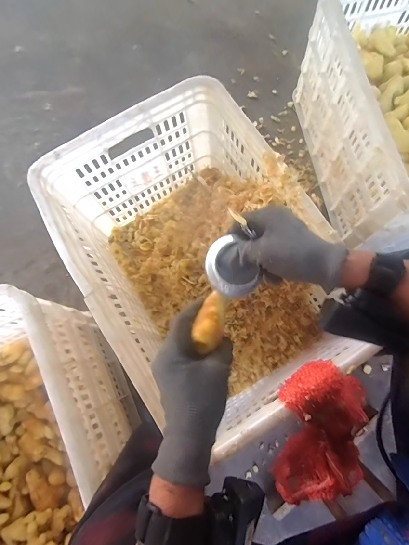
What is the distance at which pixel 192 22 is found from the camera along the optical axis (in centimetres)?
91.1

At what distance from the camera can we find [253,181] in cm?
58.2

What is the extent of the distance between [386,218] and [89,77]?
87.0cm

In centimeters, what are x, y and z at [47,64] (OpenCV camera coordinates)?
(-44.9, -59.7, 91.8)

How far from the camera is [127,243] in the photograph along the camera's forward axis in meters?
0.745

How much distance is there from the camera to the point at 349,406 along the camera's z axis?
471mm

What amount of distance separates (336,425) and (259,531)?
37.0 centimetres

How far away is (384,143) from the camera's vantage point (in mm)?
471

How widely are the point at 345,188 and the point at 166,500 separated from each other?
2.079 ft

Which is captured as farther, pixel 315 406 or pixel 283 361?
pixel 283 361

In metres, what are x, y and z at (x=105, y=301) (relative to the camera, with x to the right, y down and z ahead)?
(-0.148, 0.045, 0.456)

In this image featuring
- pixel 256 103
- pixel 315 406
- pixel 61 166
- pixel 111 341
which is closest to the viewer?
pixel 315 406

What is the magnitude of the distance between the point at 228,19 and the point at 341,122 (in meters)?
0.564

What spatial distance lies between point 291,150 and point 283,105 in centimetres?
14.0

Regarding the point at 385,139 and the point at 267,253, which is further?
the point at 385,139

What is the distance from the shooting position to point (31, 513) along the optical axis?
1.795 feet

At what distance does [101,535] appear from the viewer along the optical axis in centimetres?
26.5

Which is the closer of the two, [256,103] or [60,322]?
[60,322]

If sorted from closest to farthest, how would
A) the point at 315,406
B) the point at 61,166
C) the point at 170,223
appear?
the point at 315,406 → the point at 61,166 → the point at 170,223

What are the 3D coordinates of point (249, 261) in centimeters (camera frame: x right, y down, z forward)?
(4.5, -1.0, 29.2)

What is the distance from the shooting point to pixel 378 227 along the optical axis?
1.813 ft

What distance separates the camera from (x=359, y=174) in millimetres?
572

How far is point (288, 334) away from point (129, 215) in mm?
468
